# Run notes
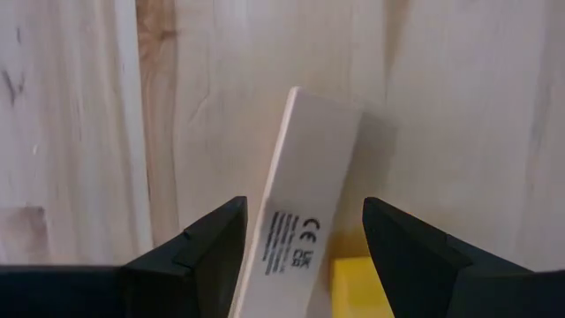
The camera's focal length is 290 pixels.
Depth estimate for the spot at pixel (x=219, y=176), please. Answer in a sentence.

That's 12.3 cm.

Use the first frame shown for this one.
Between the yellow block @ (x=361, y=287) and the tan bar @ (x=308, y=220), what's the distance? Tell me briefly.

About 3.3 cm apart.

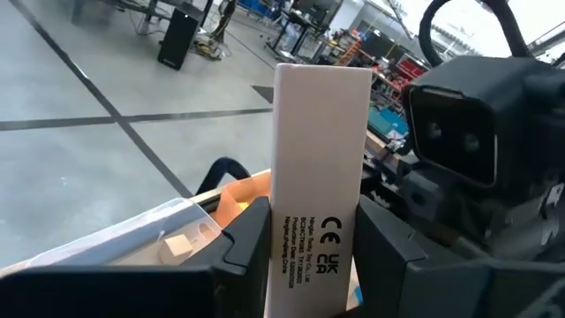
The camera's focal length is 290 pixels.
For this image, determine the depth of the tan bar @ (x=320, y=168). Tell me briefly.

Roughly 9.5 cm from the viewpoint.

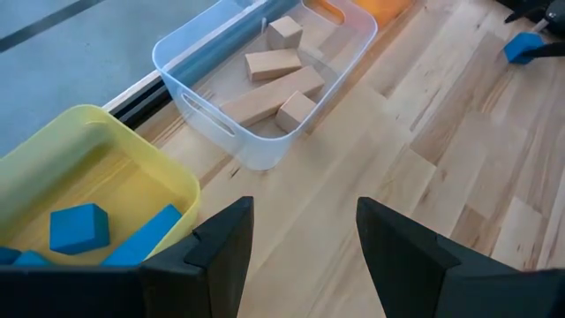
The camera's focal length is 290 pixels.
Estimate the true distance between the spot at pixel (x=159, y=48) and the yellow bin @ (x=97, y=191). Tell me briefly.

Around 13.8 cm, point to point.

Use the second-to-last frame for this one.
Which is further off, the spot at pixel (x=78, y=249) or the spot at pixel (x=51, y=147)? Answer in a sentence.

That's the spot at pixel (x=51, y=147).

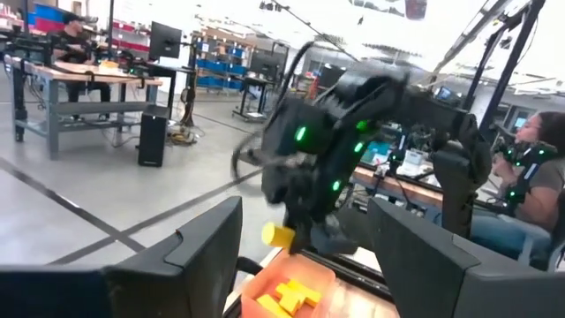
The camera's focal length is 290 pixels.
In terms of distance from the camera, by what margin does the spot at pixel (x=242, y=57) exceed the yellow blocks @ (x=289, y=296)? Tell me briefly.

507.0 cm behind.

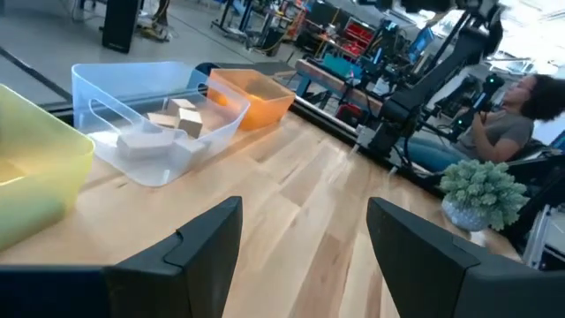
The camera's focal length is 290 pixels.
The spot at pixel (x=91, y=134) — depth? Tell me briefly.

Around 29.9 cm.

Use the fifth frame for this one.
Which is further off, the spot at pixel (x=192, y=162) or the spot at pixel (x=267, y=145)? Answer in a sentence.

I'd go with the spot at pixel (x=267, y=145).

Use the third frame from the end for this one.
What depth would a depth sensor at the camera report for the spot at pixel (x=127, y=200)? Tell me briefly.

25.5 cm.

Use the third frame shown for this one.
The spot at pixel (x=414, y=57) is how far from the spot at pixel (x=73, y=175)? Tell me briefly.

42.0 cm

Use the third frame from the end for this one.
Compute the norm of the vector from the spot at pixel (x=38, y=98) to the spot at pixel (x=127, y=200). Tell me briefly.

roughly 132.7 cm

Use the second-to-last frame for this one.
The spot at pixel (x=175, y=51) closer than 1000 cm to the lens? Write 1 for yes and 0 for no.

1

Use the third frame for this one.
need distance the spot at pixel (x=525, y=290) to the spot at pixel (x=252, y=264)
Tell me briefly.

roughly 22.5 cm

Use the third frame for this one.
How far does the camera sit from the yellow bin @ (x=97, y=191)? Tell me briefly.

Estimated at 25.5 cm.

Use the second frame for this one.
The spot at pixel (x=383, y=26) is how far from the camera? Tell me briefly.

488.1 cm.

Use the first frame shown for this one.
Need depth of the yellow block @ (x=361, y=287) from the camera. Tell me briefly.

11.1 cm.

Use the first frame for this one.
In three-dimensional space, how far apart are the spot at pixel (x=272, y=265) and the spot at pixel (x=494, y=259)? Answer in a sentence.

That's roughly 8.0 cm.

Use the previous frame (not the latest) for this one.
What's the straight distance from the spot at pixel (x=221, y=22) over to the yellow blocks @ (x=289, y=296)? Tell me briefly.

roughly 570.6 cm

